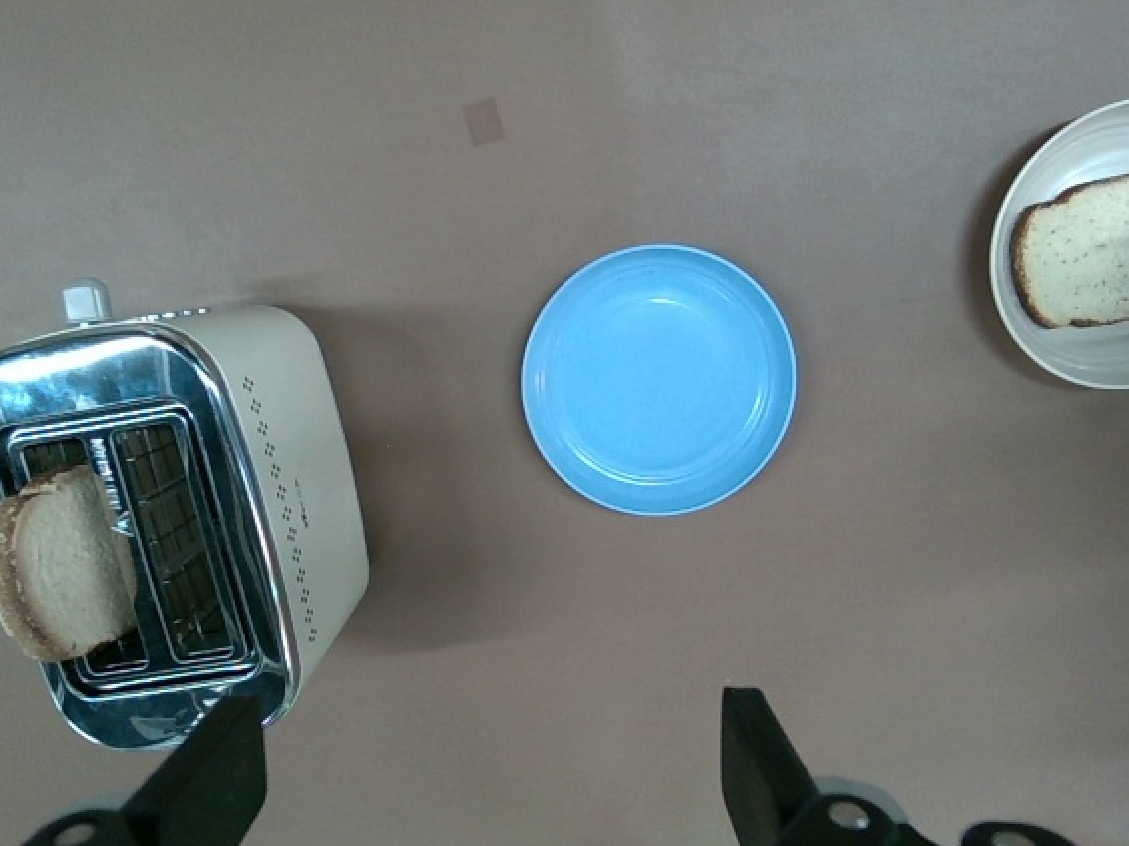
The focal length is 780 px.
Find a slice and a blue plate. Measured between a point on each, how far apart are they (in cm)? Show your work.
Slice: at (58, 569), depth ≈ 40.8 cm
Blue plate: at (657, 360), depth ≈ 57.5 cm
Gap across the image ≈ 36.3 cm
Depth gap = 57.5 - 40.8 = 16.7 cm
Straight-line distance = √(gap across the image² + depth gap²) = √(36.3² + 16.7²) = 40.0 cm
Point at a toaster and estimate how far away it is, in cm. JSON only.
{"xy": [202, 416], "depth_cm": 41.3}
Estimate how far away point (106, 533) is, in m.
0.44
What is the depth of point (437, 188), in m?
0.56
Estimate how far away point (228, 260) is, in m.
0.58
